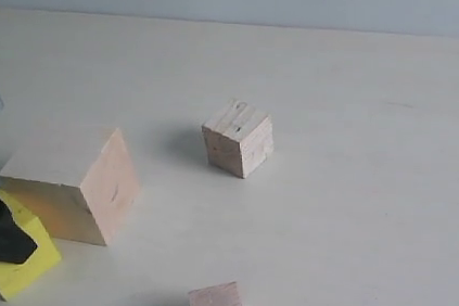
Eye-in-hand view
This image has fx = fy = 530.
(1) How wide should I open the fingers to get around the small cube at [238, 135]?
Solution: 7.4 centimetres
(2) Depth of the yellow cube at [9, 279] from the viewer?
Solution: 46.0 centimetres
